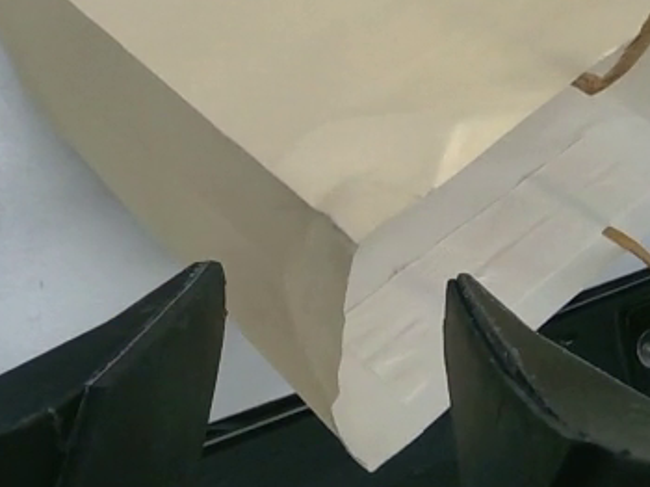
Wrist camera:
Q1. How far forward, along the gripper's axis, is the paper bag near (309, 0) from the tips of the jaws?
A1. 106 millimeters.

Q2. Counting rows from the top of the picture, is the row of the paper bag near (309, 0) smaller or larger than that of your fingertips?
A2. Smaller.

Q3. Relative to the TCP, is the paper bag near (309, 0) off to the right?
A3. No.

